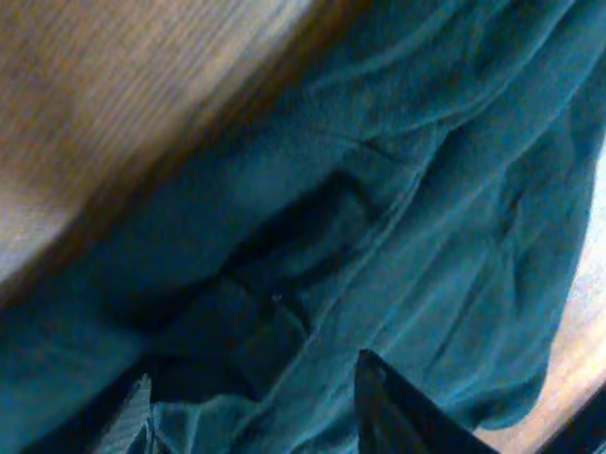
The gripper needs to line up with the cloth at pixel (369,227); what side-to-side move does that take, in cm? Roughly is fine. 3 cm to the right.
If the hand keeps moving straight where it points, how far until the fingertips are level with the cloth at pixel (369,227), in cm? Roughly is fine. 3 cm.
